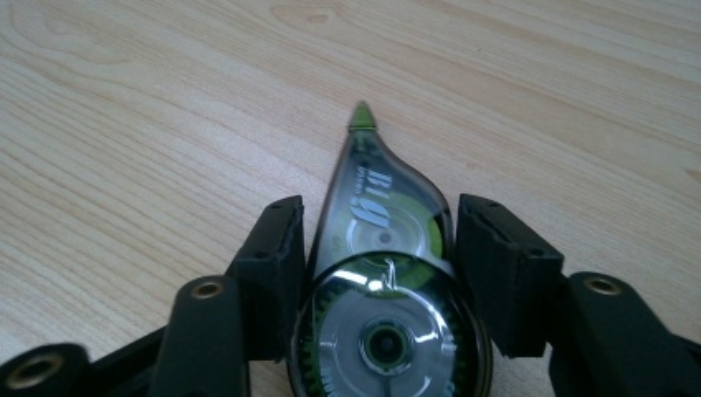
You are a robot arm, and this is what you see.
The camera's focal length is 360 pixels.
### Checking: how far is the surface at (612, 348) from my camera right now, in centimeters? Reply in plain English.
The camera is separated from the surface at (612, 348) by 5.0 centimeters.

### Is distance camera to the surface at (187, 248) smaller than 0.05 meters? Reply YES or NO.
NO

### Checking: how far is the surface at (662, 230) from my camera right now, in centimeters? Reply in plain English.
The z-distance from the camera to the surface at (662, 230) is 11.5 centimeters.

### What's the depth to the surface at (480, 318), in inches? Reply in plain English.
The estimated depth of the surface at (480, 318) from the camera is 3.1 inches.

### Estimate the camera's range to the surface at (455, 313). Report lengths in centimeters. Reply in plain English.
Along the camera's viewing axis, the surface at (455, 313) is 7.6 centimeters out.

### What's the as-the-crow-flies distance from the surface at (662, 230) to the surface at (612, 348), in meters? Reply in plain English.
The distance separating the surface at (662, 230) and the surface at (612, 348) is roughly 0.091 meters.

